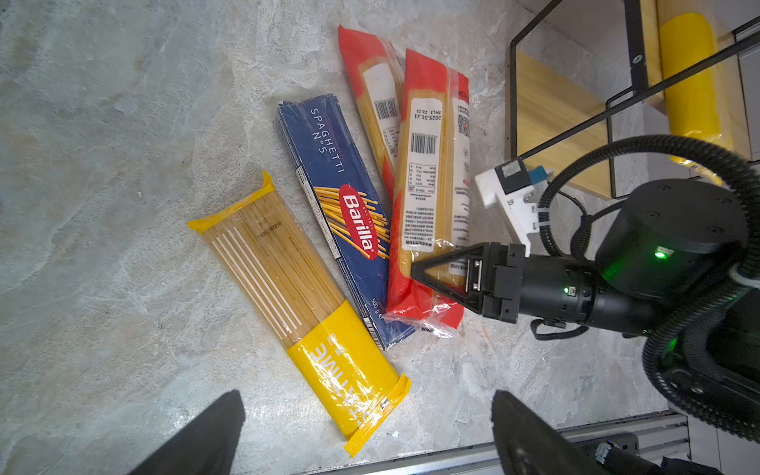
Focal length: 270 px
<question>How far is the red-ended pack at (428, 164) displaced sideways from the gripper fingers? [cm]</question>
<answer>Right by 6.7cm.</answer>
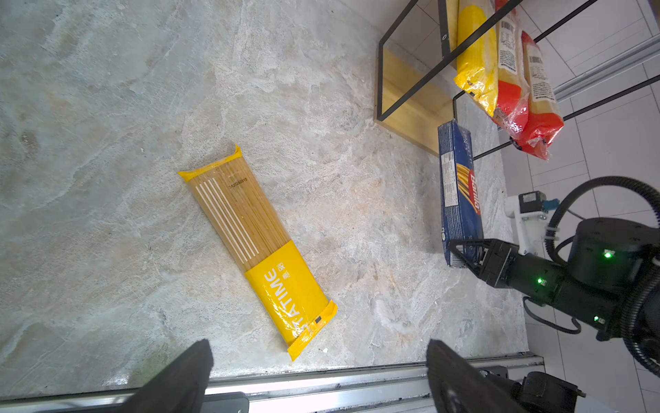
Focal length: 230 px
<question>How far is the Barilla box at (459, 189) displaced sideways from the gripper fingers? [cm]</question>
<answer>Right by 25.5cm.</answer>
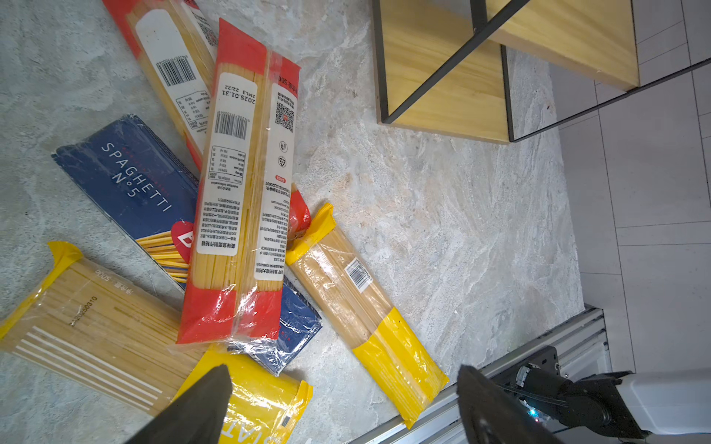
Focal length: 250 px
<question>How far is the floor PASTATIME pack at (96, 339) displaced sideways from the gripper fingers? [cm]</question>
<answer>Left by 21.0cm.</answer>
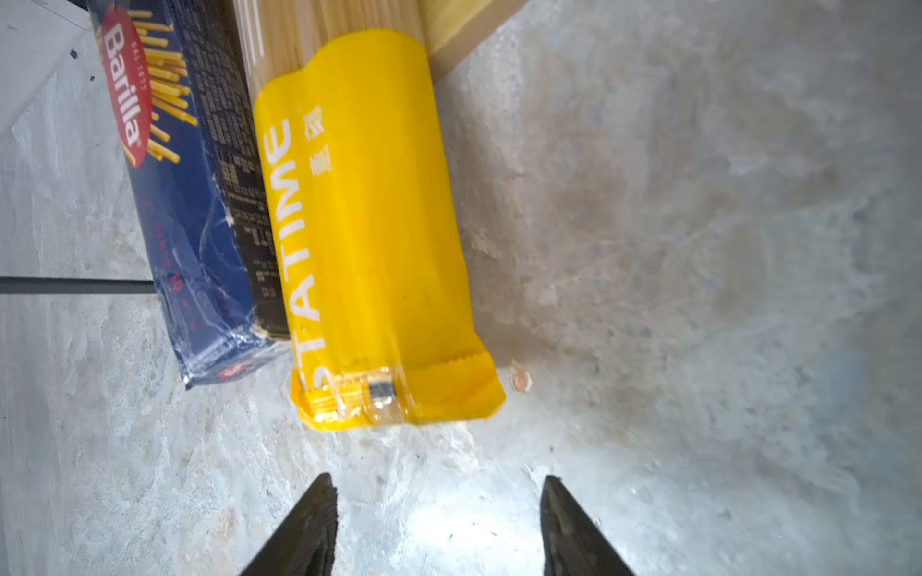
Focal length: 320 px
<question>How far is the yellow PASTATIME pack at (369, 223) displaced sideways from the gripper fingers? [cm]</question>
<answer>Left by 2.7cm.</answer>
